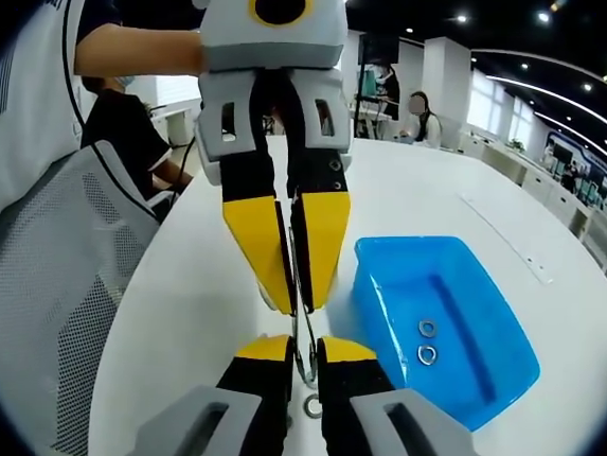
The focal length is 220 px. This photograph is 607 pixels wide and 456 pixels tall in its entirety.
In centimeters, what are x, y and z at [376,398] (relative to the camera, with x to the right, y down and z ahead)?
(2.2, 5.2, 5.2)

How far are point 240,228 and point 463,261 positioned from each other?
213 millimetres

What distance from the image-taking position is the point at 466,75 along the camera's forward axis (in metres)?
2.588

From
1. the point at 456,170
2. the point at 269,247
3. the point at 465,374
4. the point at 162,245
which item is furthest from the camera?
the point at 456,170

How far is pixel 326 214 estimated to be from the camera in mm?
89

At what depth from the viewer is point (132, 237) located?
0.806 ft

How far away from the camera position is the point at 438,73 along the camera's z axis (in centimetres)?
273.4

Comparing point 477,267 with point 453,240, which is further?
point 453,240

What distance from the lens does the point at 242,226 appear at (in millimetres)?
82

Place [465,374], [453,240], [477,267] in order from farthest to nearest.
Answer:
1. [453,240]
2. [477,267]
3. [465,374]

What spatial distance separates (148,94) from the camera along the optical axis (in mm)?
3026

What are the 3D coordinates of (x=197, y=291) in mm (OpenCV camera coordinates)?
(-104, 61, 196)

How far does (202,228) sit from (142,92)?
4.769m

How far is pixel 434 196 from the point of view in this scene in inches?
15.85

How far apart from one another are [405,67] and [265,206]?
4970mm

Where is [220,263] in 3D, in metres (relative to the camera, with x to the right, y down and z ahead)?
(-0.090, 0.038, 0.230)

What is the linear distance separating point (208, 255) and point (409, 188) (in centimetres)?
39.1

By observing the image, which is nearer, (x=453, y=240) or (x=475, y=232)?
(x=453, y=240)

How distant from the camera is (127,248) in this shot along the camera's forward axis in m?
0.235

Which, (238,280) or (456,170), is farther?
(456,170)

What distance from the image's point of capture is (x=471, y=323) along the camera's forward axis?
154 mm

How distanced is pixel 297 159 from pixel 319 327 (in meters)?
0.138

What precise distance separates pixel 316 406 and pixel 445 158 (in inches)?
34.89
